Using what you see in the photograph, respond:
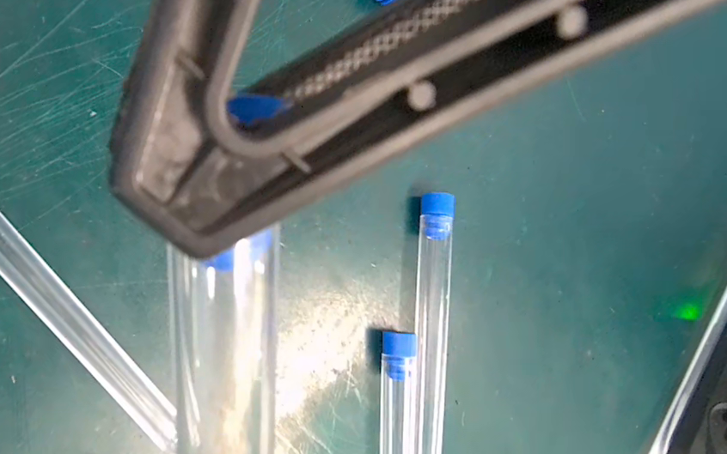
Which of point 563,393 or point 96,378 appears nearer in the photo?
point 96,378

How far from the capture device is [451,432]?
0.314m

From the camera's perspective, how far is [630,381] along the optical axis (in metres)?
0.384

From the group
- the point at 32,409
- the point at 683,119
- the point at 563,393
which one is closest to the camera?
the point at 32,409

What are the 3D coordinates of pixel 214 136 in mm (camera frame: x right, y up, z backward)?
(-19, 11, -70)

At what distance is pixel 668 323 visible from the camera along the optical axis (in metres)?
0.403

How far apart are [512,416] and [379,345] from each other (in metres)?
0.088

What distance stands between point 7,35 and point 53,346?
4.53 inches

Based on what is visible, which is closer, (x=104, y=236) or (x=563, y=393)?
(x=104, y=236)

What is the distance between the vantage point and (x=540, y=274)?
0.347 meters

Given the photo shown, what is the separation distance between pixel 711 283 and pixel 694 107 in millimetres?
103

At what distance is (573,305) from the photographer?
0.360 metres

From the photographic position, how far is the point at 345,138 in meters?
0.077

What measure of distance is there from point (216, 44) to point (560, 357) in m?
0.322

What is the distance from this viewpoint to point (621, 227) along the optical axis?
1.253 feet

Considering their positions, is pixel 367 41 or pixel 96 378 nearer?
pixel 367 41

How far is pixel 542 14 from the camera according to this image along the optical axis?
0.229 ft

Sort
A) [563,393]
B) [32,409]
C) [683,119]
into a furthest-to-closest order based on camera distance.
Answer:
[683,119]
[563,393]
[32,409]

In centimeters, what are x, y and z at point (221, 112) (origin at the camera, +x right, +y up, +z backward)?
(-1.8, 1.3, -6.9)

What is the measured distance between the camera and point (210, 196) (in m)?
0.073

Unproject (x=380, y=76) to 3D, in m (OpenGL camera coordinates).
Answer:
(0.002, 0.017, -0.072)

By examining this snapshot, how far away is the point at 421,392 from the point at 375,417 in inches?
1.04
